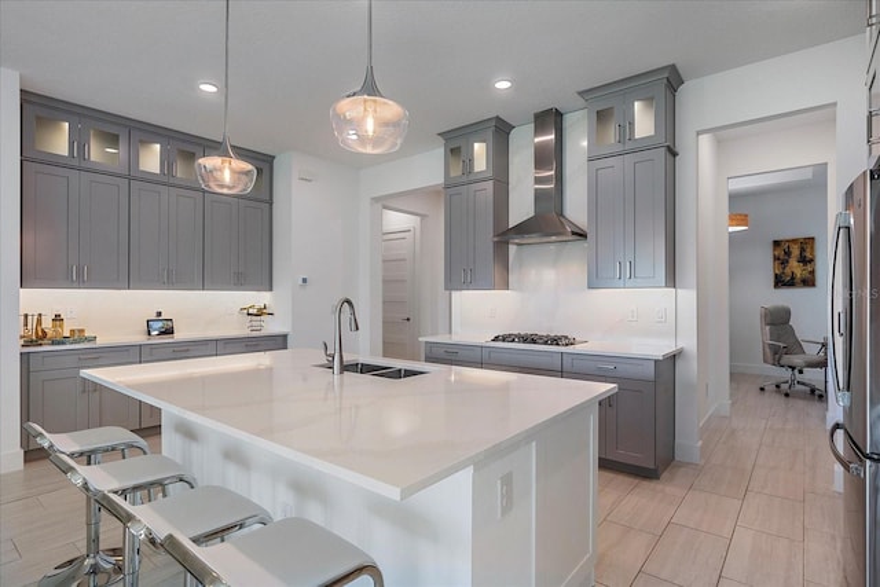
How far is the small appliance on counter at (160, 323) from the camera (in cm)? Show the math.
Endpoints: (146, 323), (174, 323)
True size ≈ 28.2 cm
Size in pixels = 174 - 146 = 28 px
Focal length ≈ 470 px
Distance = focal length * true size / size in pixels = 470 * 28.2 / 28 = 473.4 cm
